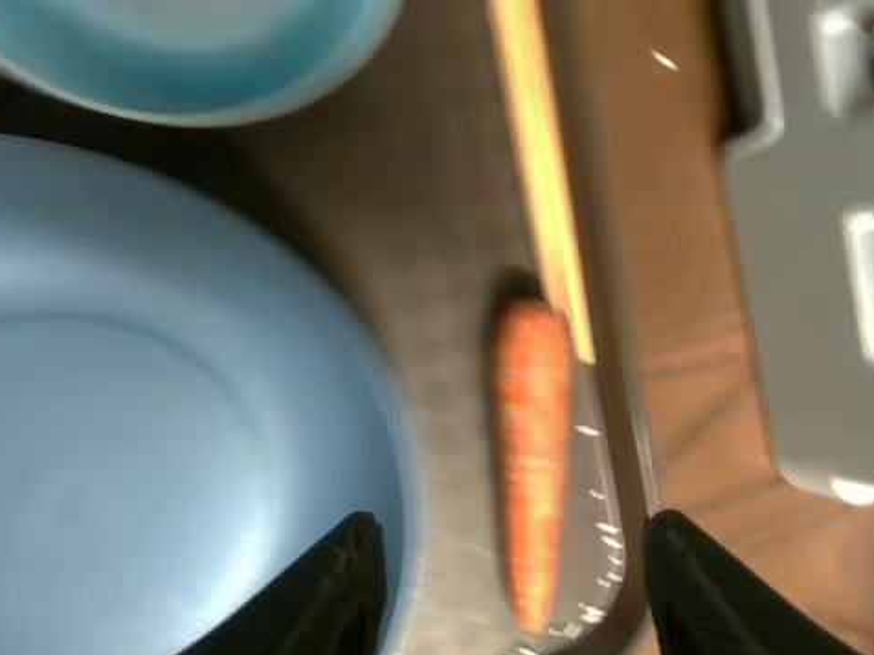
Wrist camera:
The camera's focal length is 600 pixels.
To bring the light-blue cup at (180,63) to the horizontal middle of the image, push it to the right.
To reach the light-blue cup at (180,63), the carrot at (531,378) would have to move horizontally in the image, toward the left.
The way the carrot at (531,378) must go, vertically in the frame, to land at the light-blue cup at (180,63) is up.
